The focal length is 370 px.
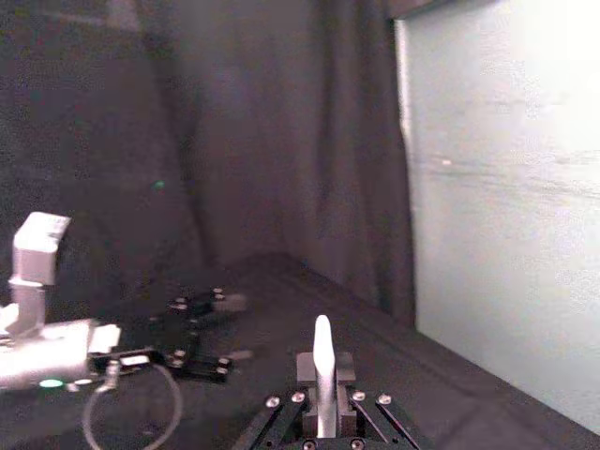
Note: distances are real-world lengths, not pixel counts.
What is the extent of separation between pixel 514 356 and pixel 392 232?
1.153 ft

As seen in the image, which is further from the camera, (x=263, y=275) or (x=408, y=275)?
(x=408, y=275)

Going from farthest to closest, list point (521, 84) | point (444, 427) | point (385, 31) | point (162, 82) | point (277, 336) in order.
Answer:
point (385, 31)
point (162, 82)
point (521, 84)
point (277, 336)
point (444, 427)

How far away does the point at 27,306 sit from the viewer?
30.1cm

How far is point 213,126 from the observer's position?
2.514 feet

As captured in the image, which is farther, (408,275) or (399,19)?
(408,275)

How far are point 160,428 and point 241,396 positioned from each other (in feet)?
0.31

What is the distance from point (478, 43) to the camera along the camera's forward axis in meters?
0.64

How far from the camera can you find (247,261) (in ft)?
2.83

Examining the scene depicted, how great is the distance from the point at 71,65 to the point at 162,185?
0.851ft

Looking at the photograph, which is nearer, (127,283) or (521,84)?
(521,84)

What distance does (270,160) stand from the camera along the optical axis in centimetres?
82.3

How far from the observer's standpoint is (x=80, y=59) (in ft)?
2.12

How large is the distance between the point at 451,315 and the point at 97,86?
0.88 m

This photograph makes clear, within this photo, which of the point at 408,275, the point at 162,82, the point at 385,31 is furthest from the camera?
the point at 408,275

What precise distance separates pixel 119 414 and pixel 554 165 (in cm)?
71.6

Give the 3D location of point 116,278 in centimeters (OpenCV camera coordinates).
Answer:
(-38.6, 11.3, 77.6)

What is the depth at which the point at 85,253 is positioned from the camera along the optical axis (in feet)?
2.43

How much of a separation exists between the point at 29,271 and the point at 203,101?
55.1 centimetres

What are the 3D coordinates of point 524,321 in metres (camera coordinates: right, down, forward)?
(0.429, 0.182, 0.699)

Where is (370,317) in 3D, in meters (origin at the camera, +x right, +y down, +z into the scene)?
(0.110, 0.142, 0.571)

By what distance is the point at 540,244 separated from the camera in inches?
25.02

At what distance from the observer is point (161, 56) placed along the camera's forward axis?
69.3cm
